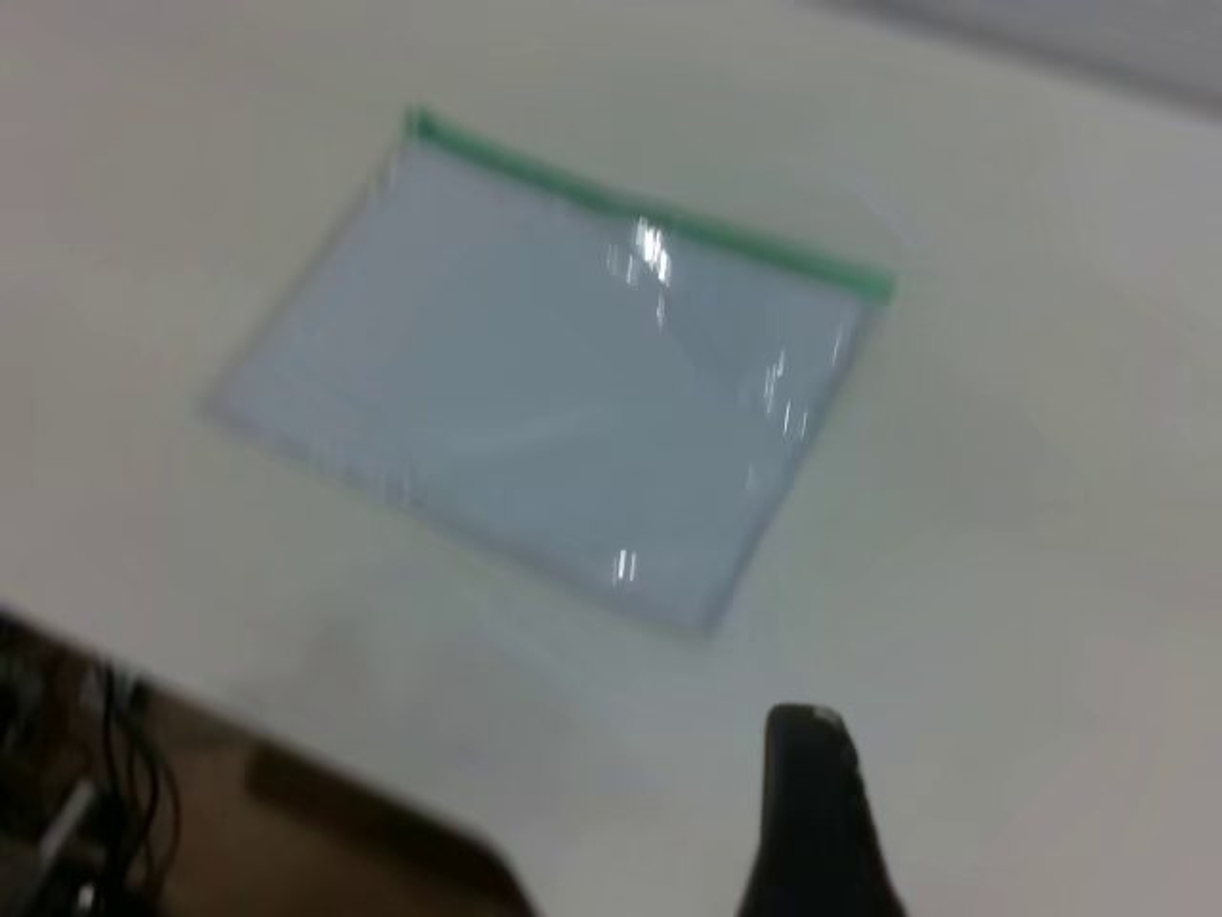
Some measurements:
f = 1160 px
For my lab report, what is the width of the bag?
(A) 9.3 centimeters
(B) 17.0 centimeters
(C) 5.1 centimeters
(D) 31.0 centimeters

(D)

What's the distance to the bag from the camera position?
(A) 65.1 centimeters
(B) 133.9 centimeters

(A)

